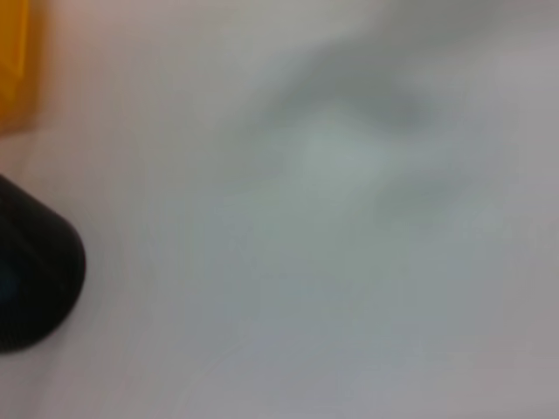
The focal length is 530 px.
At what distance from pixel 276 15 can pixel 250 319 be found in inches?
7.15

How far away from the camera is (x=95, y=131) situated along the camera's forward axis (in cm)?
30.7

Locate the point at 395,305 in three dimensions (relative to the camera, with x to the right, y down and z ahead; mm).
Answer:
(54, 41, 237)

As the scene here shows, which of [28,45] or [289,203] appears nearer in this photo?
[289,203]

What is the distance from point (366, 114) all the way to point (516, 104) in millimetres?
73

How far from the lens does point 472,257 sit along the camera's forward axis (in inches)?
9.42

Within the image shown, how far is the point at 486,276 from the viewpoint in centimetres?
23.5

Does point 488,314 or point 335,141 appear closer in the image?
point 488,314

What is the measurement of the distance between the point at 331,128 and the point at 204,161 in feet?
0.228

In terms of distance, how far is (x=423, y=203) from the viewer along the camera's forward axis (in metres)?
0.253

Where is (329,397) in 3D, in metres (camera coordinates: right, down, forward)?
(0.024, 0.079, 0.226)

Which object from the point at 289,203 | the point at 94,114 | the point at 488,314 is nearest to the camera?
the point at 488,314

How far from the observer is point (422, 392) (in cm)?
22.1

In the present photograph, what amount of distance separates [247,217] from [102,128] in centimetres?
10.7

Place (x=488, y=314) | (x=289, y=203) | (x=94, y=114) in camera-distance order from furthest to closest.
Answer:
1. (x=94, y=114)
2. (x=289, y=203)
3. (x=488, y=314)

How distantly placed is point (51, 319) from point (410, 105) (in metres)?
0.208

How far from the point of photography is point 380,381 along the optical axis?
225 millimetres

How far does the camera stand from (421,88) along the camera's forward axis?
27.8 centimetres

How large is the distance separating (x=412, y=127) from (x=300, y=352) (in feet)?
0.411

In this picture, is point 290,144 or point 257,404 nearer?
point 257,404

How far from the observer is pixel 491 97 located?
269 millimetres

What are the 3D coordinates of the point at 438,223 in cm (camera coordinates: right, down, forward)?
(7.7, 0.6, 24.8)

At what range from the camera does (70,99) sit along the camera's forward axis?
320mm
